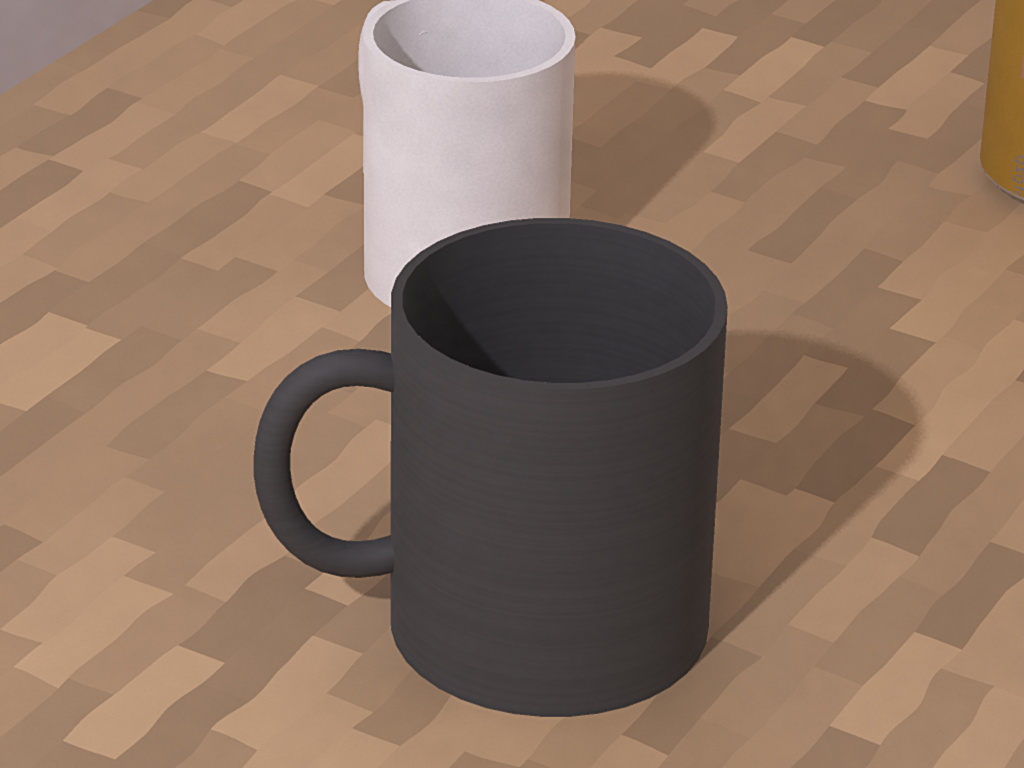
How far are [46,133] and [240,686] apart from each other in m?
0.325

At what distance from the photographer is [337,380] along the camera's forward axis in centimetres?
91.9

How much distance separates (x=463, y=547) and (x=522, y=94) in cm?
20.2

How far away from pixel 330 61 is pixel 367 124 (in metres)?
0.170

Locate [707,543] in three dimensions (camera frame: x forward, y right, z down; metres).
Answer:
(0.943, 0.052, 0.043)

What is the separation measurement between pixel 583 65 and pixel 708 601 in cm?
35.1

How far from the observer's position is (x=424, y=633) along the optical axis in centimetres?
94.3

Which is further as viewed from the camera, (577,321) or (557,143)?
(557,143)

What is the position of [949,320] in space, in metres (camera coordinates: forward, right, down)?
(1.116, 0.138, -0.020)

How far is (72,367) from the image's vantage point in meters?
1.082

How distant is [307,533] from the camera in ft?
3.101

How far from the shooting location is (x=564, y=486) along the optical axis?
2.948 feet

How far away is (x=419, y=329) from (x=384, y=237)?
163 millimetres

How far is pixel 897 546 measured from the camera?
1008mm

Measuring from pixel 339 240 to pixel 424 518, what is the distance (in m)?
0.245

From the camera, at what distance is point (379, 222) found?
1106mm

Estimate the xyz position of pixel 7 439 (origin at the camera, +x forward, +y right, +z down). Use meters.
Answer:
(1.047, -0.150, 0.016)

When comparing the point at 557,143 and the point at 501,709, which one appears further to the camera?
the point at 557,143

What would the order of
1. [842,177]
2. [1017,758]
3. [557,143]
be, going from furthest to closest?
[842,177]
[557,143]
[1017,758]

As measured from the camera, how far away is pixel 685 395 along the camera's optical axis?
0.900 m

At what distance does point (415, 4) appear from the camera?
1.112 m

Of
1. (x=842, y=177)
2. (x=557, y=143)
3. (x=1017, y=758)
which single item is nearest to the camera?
(x=1017, y=758)
